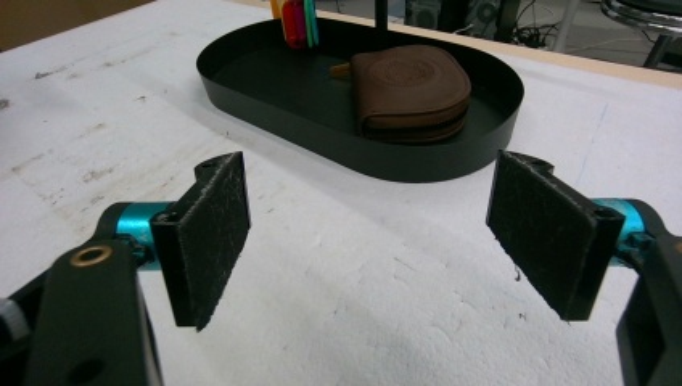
camera to the tray seen at (449,169) distance pls
Measure in centimetres. Reply in plain English.

The camera sees the tray seen at (449,169) at a depth of 21.7 centimetres.

Is the spot at pixel (280,69) more than 20 centimetres from where the picture was taken? Answer yes or no.

yes

Give the depth of the spot at pixel (123,140) relative to the camera. Measure in centimetres. Reply in plain English.

From where the picture was taken, the spot at pixel (123,140) is about 28.9 centimetres away.

I'm trying to figure out how much farther back the spot at pixel (422,143) is than the spot at pixel (555,256). Any idea, in centimetres? Reply in plain English.

The distance from the camera to the spot at pixel (422,143) exceeds that to the spot at pixel (555,256) by 16.4 centimetres.

What distance is the spot at pixel (475,36) from the camera at, in centimetres? Reply in plain English.

The camera's distance to the spot at pixel (475,36) comes out to 151.3 centimetres.

What's the length of the vector from the spot at pixel (422,143) to the tray seen at (449,169), in centimetres? Reply in plain English.

Measured in 3D, the distance from the spot at pixel (422,143) to the tray seen at (449,169) is 3.8 centimetres.

dist the spot at pixel (222,28) to the spot at pixel (349,214), in centimetres? Reply in plain English.

The estimated distance from the spot at pixel (349,214) to the spot at pixel (222,28) is 38.7 centimetres.

How far off is the spot at pixel (222,28) from whoever took this picture, in centimetres? Reply in plain English.

The depth of the spot at pixel (222,28) is 46.8 centimetres.

